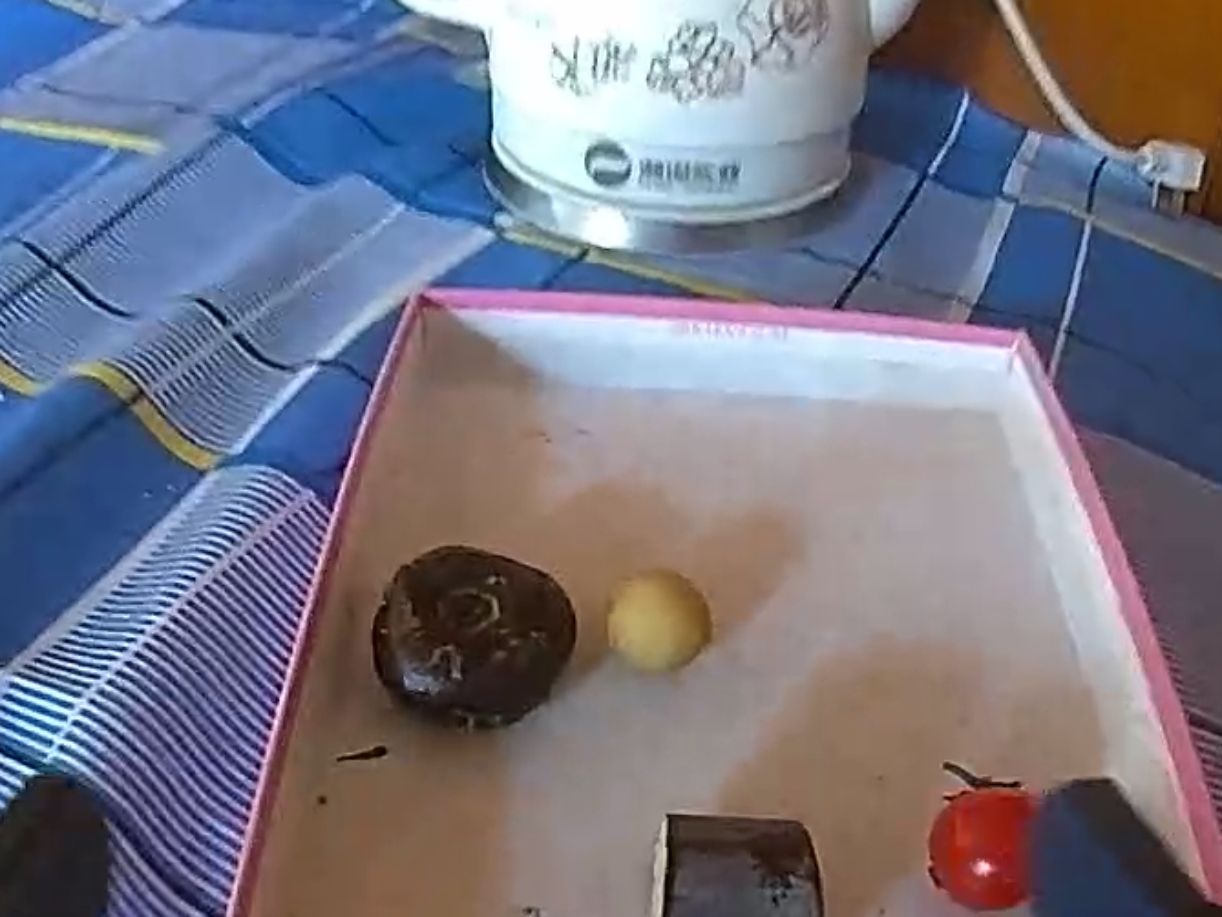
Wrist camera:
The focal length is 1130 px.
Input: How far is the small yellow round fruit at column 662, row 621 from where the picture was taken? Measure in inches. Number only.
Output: 9.7
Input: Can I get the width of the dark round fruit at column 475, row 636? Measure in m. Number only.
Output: 0.043
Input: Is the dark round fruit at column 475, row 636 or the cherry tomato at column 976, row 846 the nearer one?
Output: cherry tomato
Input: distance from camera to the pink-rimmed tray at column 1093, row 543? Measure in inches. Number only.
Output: 10.2
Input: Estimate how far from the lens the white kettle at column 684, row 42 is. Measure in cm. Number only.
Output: 36.4
